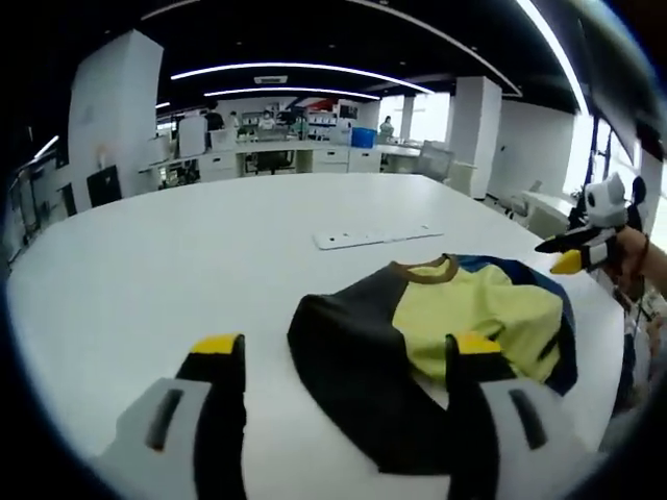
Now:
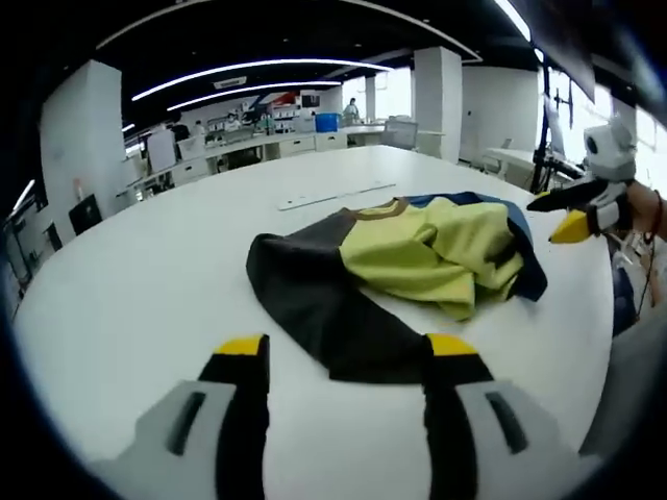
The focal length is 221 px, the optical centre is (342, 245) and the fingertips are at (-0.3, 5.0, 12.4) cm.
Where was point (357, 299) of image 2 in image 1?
[414, 394]
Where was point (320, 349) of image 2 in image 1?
[369, 443]
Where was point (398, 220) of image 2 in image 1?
[451, 287]
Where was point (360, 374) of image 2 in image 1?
[408, 470]
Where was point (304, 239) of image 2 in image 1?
[354, 301]
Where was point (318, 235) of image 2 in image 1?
[368, 297]
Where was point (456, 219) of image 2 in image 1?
[515, 306]
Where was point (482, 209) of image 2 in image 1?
[539, 298]
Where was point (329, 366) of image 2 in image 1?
[378, 461]
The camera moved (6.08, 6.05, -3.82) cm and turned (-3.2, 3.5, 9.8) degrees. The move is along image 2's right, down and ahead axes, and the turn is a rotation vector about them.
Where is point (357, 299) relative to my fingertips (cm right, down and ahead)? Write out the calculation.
Same point in image 1: (414, 394)
Lens distortion: too large to triangulate
Depth by eye ≈ 20.4 cm
Right of the camera = (x − centre x) × depth ÷ focal length = (357 − 342) × 20.4 ÷ 221 = 1.4 cm
Down from the camera = (y − centre y) × depth ÷ focal length = (299 − 245) × 20.4 ÷ 221 = 5.0 cm
From the fingertips = (right, down, depth) − fingertips = (1.4, 5.0, 20.4) − (-0.3, 5.0, 12.4) = (1.7, 0.0, 8.0) cm
Between the fingers? no
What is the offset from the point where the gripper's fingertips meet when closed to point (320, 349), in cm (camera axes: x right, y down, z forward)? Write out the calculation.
Same point in image 1: (369, 443)
Lens distortion: too large to triangulate
Depth by eye ≈ 15.8 cm
Right of the camera ≈ -1.7 cm
Down from the camera ≈ 8.2 cm
From the fingertips = (right, down, depth) − fingertips = (-1.7, 8.2, 15.8) − (-0.3, 5.0, 12.4) = (-1.4, 3.2, 3.4) cm
Between the fingers? no
